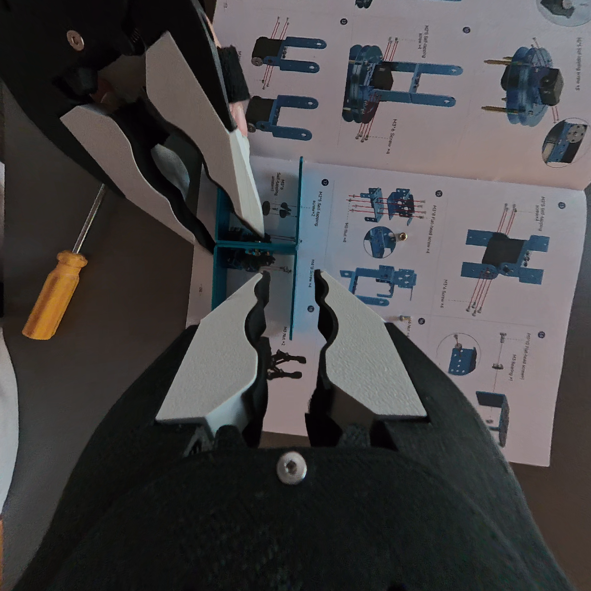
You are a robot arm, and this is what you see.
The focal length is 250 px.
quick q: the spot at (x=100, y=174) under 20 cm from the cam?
yes
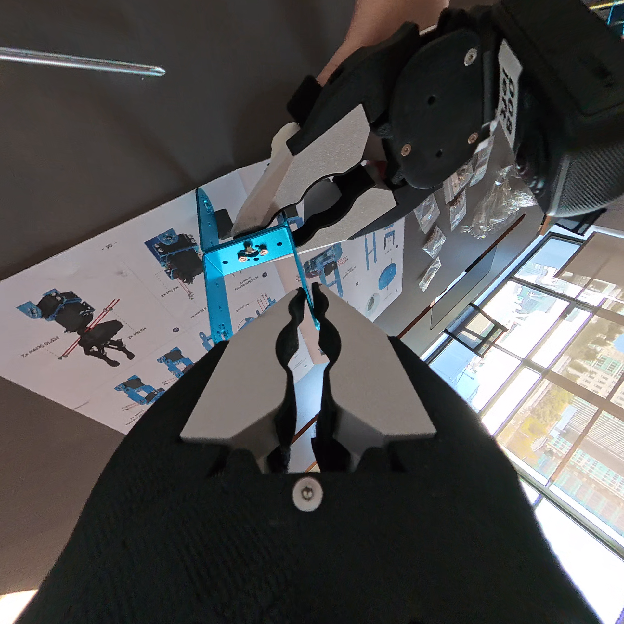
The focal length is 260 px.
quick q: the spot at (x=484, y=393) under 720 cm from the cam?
yes
